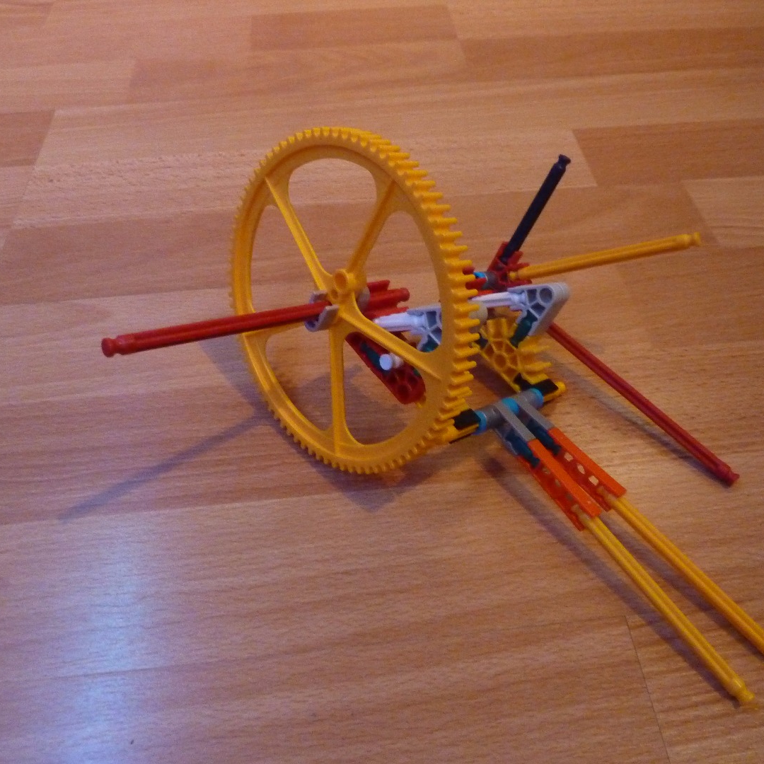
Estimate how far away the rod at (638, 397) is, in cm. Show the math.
Edge pixels: (549, 327), (735, 482)
Physical size ≈ 10.8 cm
Size in pixels = √((735 - 549)² + (482 - 327)²) = 242 px
Focal length ≈ 740 px
Depth = focal length × physical size / size in pixels = 740 × 10.8 / 242 = 33.0 cm
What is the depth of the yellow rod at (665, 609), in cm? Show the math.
Edge pixels: (588, 515), (748, 701)
Physical size ≈ 8.8 cm
Size in pixels = √((748 - 588)² + (701 - 515)²) = 245 px
Depth = focal length × physical size / size in pixels = 740 × 8.8 / 245 = 26.6 cm
